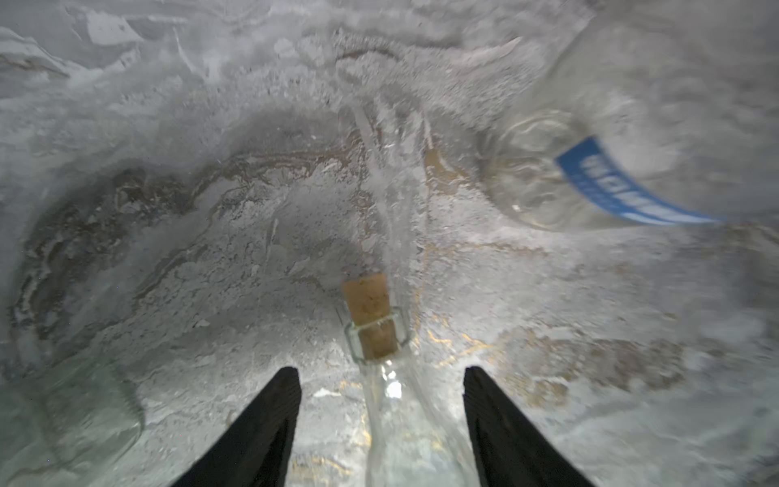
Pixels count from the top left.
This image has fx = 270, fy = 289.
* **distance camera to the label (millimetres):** 90
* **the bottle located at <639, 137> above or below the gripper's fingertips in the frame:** above
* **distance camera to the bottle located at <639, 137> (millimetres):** 172
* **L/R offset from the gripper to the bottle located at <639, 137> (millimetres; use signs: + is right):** +162
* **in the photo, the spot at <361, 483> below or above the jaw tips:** below
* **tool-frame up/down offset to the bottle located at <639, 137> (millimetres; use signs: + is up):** +59
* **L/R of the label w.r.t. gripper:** right
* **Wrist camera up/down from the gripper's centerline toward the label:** up
